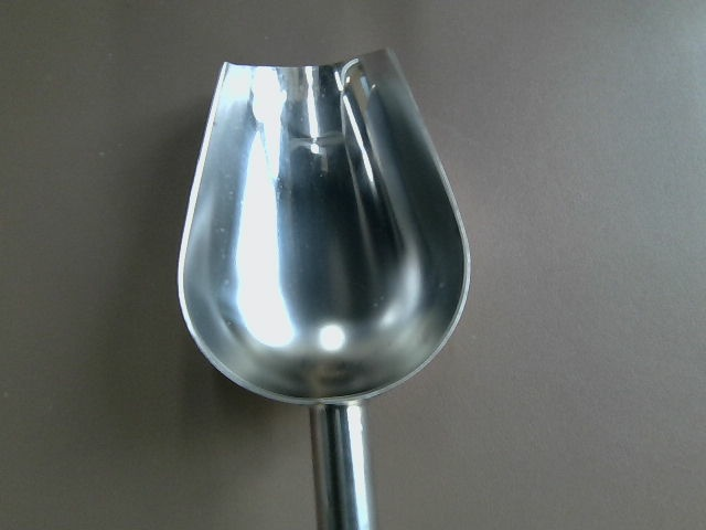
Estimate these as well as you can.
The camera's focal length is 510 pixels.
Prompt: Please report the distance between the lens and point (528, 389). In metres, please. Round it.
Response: Its depth is about 0.20 metres.

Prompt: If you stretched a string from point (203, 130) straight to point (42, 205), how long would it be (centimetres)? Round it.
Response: Close to 8 centimetres.

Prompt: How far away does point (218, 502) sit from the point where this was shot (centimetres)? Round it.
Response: About 20 centimetres.

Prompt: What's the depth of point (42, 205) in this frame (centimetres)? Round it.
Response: Point (42, 205) sits about 22 centimetres away.

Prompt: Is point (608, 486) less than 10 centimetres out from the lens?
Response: No.

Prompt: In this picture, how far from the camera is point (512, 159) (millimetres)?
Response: It's 217 millimetres away.

